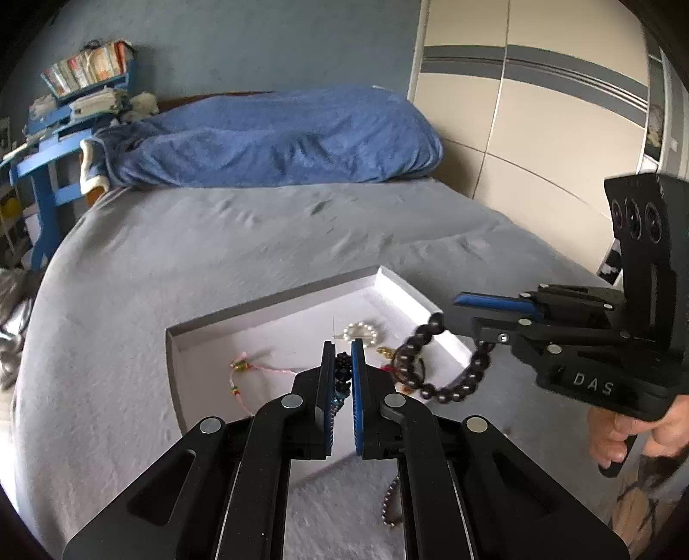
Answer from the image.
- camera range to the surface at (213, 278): 14.2 in
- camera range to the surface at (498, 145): 45.6 in
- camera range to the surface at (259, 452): 2.2 in
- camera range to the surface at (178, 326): 9.3 in
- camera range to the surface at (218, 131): 29.1 in
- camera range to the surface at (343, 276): 13.4 in
